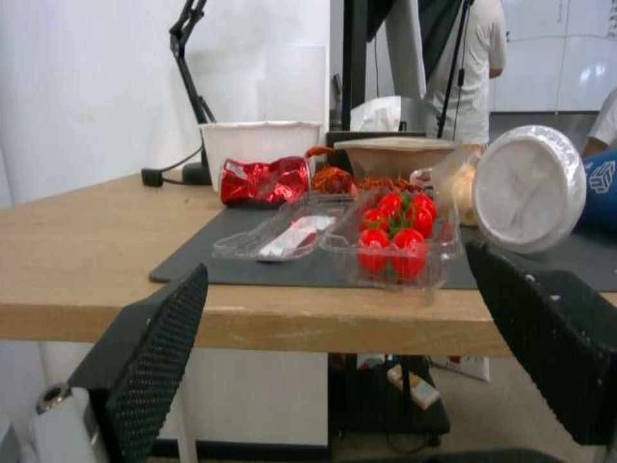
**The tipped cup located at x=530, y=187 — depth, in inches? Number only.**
10.2

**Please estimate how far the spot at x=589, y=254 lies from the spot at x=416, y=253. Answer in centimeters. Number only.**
19.0

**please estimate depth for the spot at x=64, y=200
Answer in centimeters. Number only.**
49.2

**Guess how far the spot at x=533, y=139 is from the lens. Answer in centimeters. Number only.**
25.2

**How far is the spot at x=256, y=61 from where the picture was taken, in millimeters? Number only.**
765

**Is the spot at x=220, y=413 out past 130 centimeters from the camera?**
no

